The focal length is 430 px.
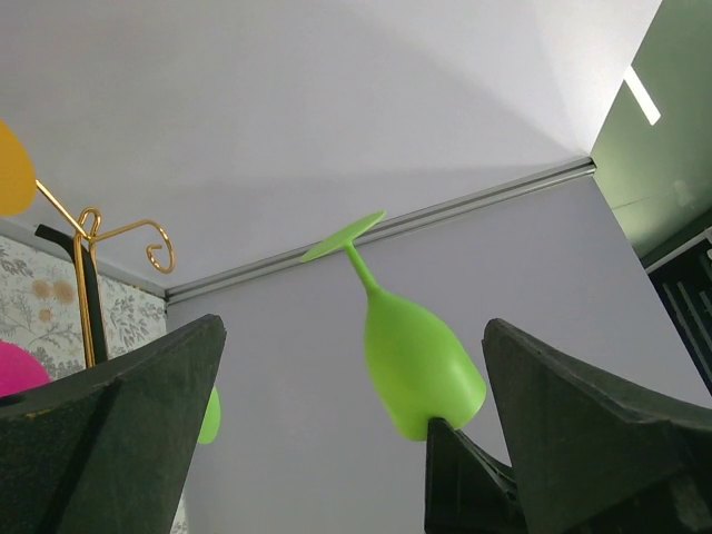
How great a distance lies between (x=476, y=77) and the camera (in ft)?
1.932

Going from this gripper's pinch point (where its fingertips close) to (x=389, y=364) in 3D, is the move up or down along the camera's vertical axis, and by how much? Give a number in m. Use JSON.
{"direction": "down", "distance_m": 0.050}

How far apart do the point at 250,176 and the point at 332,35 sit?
258 mm

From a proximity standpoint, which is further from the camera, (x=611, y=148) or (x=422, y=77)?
(x=611, y=148)

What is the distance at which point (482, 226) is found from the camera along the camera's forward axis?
0.905 meters

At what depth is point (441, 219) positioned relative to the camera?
0.919 metres

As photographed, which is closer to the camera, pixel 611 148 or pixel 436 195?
pixel 436 195

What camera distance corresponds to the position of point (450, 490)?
32.5cm

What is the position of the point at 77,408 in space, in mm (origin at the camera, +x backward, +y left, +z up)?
(-74, 49, -23)

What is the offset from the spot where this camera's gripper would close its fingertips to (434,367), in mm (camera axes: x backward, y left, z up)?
(-168, -59, -51)

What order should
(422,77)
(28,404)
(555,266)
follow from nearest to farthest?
(28,404)
(422,77)
(555,266)

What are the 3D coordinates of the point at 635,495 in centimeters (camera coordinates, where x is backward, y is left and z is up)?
(-6.8, -4.4, -3.6)

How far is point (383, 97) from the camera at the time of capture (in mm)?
575

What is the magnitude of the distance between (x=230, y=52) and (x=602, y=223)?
75.8 cm

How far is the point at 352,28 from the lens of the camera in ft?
1.517

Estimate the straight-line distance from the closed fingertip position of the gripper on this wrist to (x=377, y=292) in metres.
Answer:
0.192

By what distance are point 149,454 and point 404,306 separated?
0.253 meters

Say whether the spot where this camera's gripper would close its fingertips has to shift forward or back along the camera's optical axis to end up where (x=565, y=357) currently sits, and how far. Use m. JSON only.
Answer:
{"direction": "back", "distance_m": 0.043}

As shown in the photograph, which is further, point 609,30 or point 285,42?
point 609,30

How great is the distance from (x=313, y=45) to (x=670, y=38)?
1039mm

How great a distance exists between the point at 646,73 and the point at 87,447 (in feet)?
4.781

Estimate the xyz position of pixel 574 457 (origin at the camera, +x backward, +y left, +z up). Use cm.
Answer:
(-8.7, -4.4, -3.8)

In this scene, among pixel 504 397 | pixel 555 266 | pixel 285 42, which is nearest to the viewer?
pixel 504 397

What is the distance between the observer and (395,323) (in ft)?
1.079

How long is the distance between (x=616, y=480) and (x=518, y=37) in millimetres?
598

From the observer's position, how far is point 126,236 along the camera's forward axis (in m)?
0.720

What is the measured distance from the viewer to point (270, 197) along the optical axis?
724 millimetres
